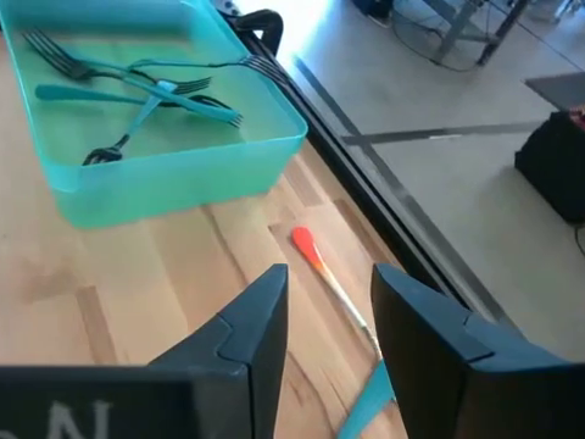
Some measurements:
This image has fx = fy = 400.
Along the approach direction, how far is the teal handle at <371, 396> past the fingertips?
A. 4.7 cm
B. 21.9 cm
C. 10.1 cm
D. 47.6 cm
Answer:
C. 10.1 cm
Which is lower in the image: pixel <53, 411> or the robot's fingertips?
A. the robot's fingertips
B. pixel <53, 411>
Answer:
B. pixel <53, 411>
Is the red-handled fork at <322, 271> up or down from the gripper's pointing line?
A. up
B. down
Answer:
B. down
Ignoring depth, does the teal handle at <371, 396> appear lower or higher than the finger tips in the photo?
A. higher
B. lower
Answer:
B. lower
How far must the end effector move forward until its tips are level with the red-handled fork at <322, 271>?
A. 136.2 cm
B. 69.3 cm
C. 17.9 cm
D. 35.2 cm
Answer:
C. 17.9 cm
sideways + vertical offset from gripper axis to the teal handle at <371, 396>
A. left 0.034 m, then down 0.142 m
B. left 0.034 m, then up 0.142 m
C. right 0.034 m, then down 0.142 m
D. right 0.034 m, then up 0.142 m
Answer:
C. right 0.034 m, then down 0.142 m
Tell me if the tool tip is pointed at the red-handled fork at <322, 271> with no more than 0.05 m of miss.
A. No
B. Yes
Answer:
A. No
